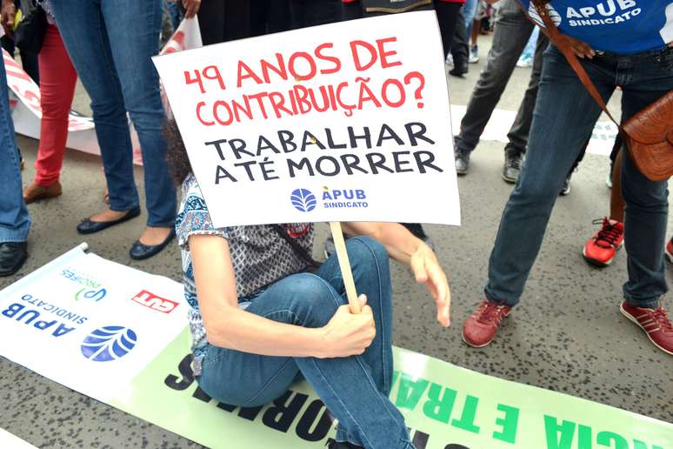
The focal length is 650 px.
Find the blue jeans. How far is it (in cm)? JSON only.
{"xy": [325, 376], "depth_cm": 127.9}
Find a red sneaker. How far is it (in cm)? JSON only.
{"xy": [483, 323], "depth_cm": 182.7}
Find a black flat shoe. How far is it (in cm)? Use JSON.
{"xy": [105, 224], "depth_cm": 238.9}
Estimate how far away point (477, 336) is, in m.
1.807
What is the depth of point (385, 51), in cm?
103.3
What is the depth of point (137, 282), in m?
2.031
